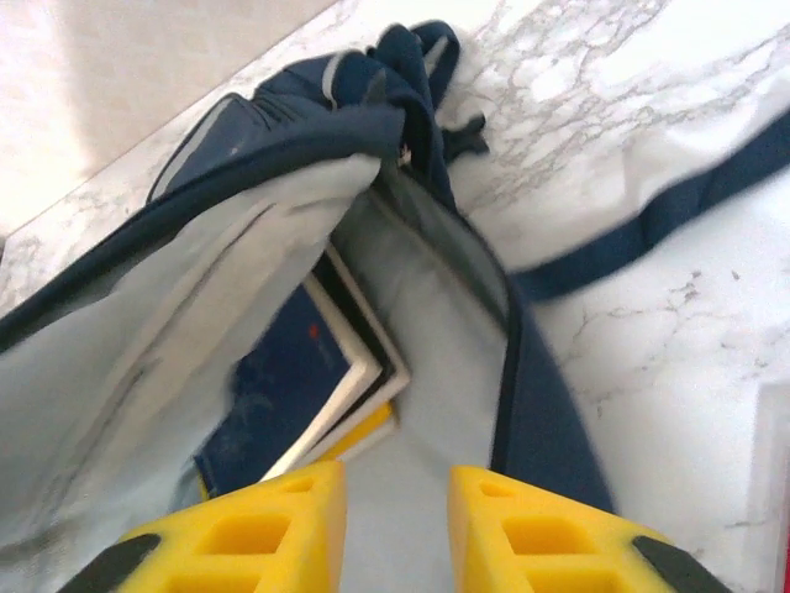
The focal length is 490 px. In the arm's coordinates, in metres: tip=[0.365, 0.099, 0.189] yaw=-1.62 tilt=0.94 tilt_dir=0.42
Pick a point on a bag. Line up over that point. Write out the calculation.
Bag: pixel (341, 166)
Spot straight below the gripper: (592, 490)
Error right in the image ≈ -0.051 m
Error up in the image ≈ 0.120 m
Image right, in the arm's axes = (cos(yaw), sin(yaw)) = (cos(-1.62), sin(-1.62)) = (-0.049, -0.999)
Image up, in the arm's axes = (-sin(yaw), cos(yaw)) = (0.999, -0.049)
Move = error right × image right + error up × image up = -0.051 × (-0.049, -0.999) + 0.120 × (0.999, -0.049) = (0.122, 0.045) m
Goal = tip + move = (0.365, 0.099) + (0.122, 0.045) = (0.487, 0.144) m
Distance to move = √(0.122² + 0.045²) = 0.130 m
Lined up already (within 0.02 m)? 0.130 ≥ 0.02, so no
